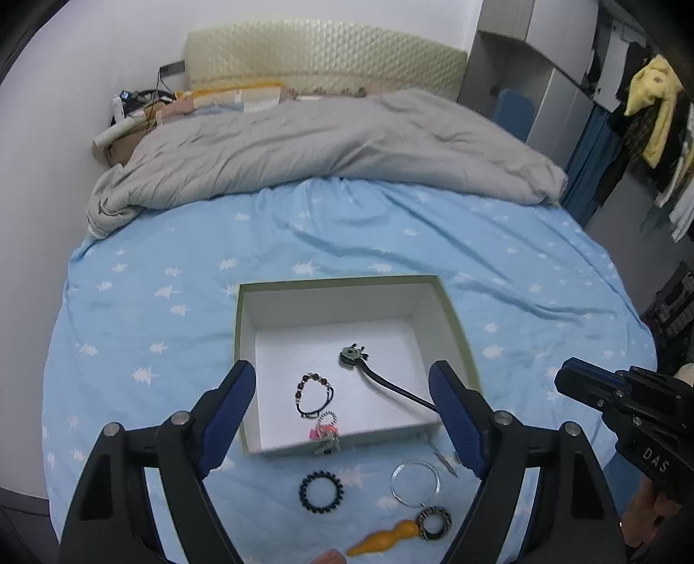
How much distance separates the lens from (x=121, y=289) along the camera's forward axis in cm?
37.5

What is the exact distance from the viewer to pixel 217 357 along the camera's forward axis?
13.24 inches

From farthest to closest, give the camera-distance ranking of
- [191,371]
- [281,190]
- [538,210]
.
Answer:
[538,210] > [281,190] > [191,371]

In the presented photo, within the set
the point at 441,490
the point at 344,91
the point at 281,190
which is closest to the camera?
the point at 441,490

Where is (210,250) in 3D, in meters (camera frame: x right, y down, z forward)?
(-0.244, -0.078, 0.451)

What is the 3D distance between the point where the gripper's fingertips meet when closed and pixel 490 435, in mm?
81

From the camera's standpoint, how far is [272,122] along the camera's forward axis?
77.8 cm

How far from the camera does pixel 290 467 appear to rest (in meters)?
0.26

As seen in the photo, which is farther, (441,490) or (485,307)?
(485,307)

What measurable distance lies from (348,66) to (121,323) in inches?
65.57

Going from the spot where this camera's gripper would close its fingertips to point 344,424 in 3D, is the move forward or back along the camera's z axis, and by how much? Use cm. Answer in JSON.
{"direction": "forward", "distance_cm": 17.8}

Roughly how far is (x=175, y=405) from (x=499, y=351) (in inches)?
19.94

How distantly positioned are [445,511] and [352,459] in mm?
143

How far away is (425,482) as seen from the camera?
26.4 centimetres

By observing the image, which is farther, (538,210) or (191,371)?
(538,210)

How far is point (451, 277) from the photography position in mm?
466

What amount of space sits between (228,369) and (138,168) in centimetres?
58.5

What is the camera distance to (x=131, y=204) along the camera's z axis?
460 millimetres

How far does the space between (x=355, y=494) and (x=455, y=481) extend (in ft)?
0.44

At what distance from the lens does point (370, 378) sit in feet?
1.14

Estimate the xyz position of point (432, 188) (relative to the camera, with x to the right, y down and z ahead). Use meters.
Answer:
(0.249, -0.284, 0.664)

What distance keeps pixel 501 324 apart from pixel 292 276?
380 mm

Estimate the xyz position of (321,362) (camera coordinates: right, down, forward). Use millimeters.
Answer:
(-27, 95, 353)

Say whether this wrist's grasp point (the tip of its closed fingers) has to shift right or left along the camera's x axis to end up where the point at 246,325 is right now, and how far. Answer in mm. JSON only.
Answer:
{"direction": "left", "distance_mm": 113}

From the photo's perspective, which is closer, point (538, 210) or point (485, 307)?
point (485, 307)

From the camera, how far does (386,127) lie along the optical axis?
0.68 metres

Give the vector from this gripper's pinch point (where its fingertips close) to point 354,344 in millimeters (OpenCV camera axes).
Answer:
(18, 39, 241)
